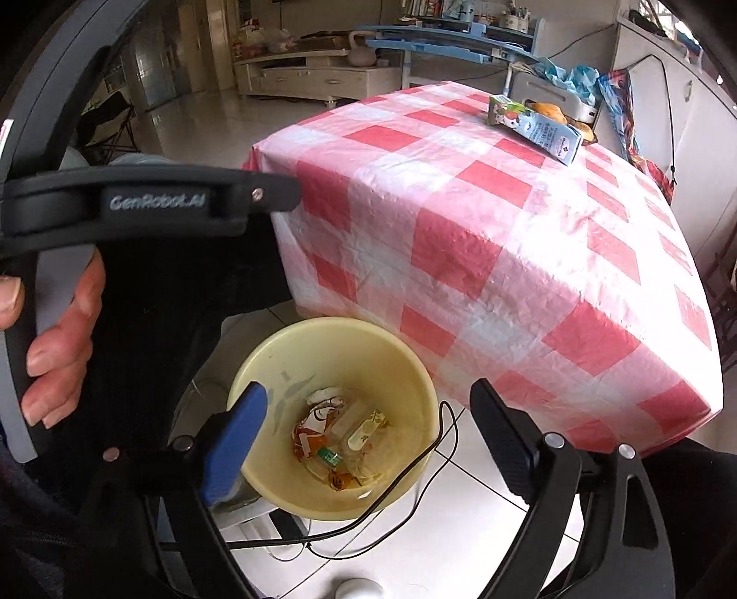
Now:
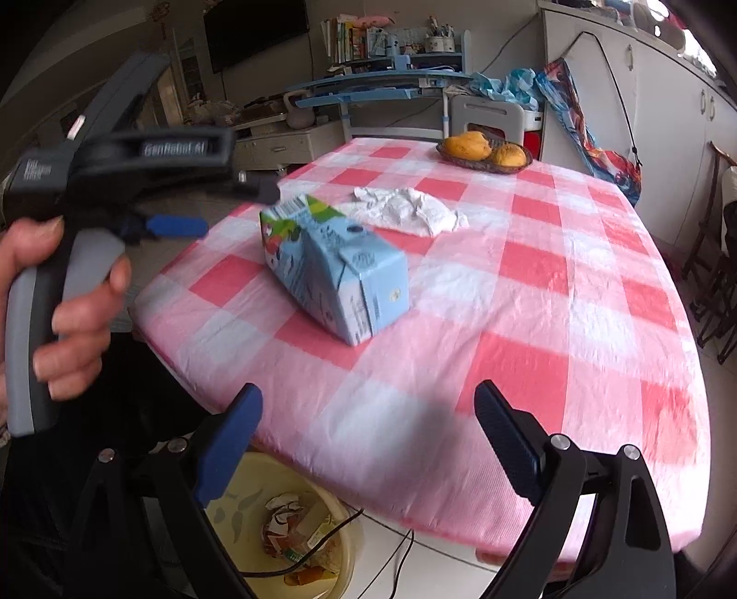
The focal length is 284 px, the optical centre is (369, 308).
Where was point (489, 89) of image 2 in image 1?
[554, 75]
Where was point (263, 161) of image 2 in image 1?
[314, 91]
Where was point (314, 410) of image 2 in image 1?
[508, 222]
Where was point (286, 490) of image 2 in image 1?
[332, 383]
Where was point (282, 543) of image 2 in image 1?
[314, 443]
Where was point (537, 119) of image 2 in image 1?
[591, 113]
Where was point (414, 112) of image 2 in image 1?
[474, 76]
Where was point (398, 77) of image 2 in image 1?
[469, 41]
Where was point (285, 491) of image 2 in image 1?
[330, 385]
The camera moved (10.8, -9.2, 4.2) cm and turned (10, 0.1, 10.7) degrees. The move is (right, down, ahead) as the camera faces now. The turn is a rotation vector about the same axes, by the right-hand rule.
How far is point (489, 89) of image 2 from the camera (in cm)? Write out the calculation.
In image 1: (554, 75)
Lens distortion: too large to triangulate
Estimated depth ≈ 81.2 cm
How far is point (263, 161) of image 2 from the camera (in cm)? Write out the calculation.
In image 1: (314, 91)
Lens distortion: too large to triangulate
Estimated depth ≈ 163.8 cm
